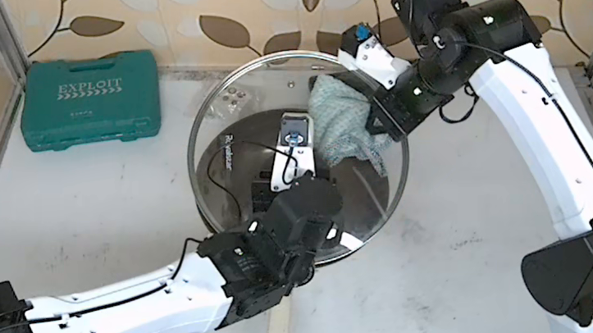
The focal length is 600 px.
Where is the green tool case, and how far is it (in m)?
(116, 93), 1.125 m
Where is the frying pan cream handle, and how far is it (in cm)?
(278, 327), 78.9 cm
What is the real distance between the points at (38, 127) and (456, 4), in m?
0.755
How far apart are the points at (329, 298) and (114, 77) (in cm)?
57.6
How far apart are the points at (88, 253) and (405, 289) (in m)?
0.506
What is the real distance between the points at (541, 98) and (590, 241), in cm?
13.5
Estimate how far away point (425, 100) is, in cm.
70.2
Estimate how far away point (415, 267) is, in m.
0.961
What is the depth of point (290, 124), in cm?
66.2
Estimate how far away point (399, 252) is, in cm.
98.0
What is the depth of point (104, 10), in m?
1.146
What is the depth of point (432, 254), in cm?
95.9
